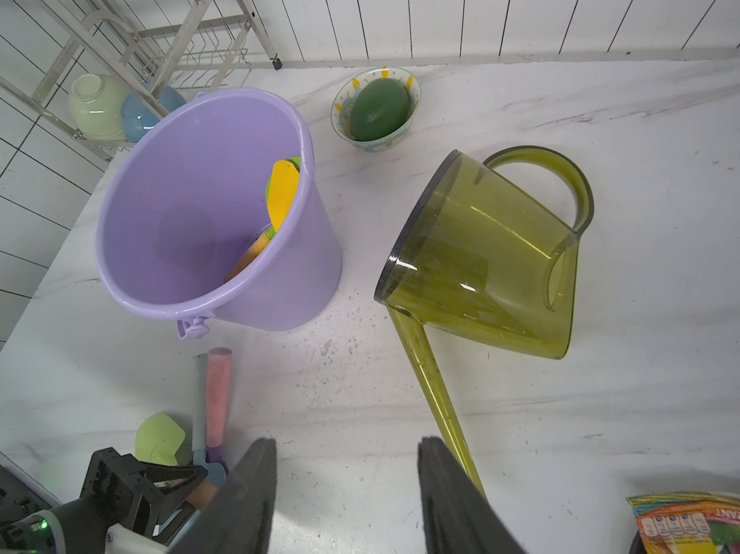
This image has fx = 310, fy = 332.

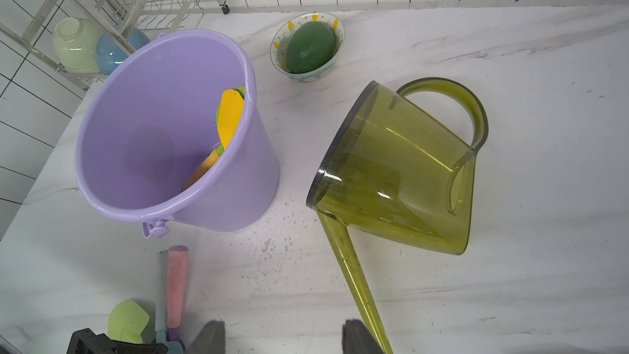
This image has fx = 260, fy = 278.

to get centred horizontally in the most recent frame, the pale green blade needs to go right.
